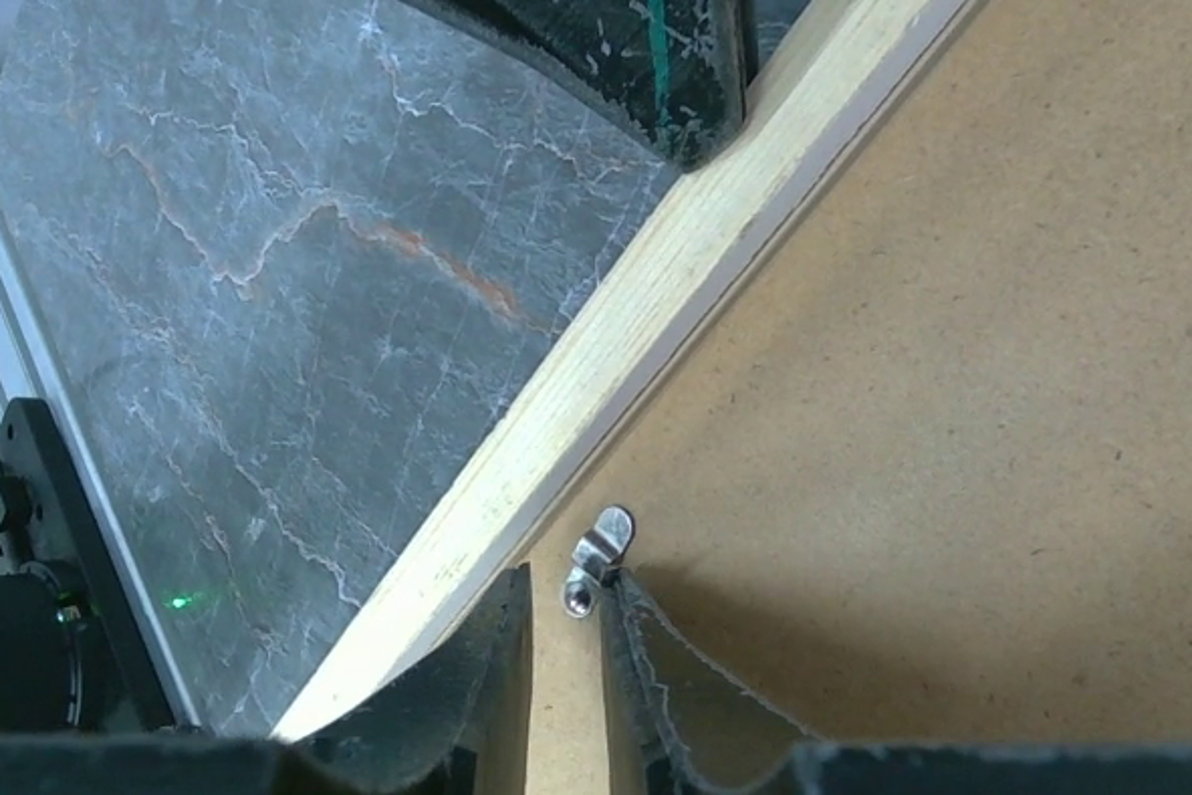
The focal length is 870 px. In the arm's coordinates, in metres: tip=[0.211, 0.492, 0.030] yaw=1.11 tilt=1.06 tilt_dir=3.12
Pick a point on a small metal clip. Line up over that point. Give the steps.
Small metal clip: at (602, 551)
Where the gripper would land: (602, 581)
Gap right in the picture ≈ 0.003 m
Gap up in the picture ≈ 0.005 m
Picture right, in the arm's axes = (cos(yaw), sin(yaw)) = (cos(1.11), sin(1.11)) = (0.445, 0.896)
Picture up, in the arm's axes = (-sin(yaw), cos(yaw)) = (-0.896, 0.445)
Move = gap right * picture right + gap up * picture up = 0.003 * (0.445, 0.896) + 0.005 * (-0.896, 0.445) = (-0.003, 0.005) m
New position = tip + move = (0.211, 0.492) + (-0.003, 0.005) = (0.208, 0.497) m
Length of the move = sqrt((-0.003)^2 + 0.005^2) = 0.006 m
Lined up before moving (within 0.02 m)? 0.006 < 0.02, so yes
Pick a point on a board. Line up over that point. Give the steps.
Board: at (1096, 404)
Where the gripper would land: (602, 581)
Gap right in the picture ≈ 0.079 m
Gap up in the picture ≈ 0.026 m
Picture right, in the arm's axes = (cos(yaw), sin(yaw)) = (cos(1.11), sin(1.11)) = (0.445, 0.896)
Picture up, in the arm's axes = (-sin(yaw), cos(yaw)) = (-0.896, 0.445)
Move = gap right * picture right + gap up * picture up = 0.079 * (0.445, 0.896) + 0.026 * (-0.896, 0.445) = (0.012, 0.082) m
New position = tip + move = (0.211, 0.492) + (0.012, 0.082) = (0.223, 0.574) m
Length of the move = sqrt(0.012^2 + 0.082^2) = 0.083 m
Lined up before moving (within 0.02 m)? 0.083 >= 0.02, so no
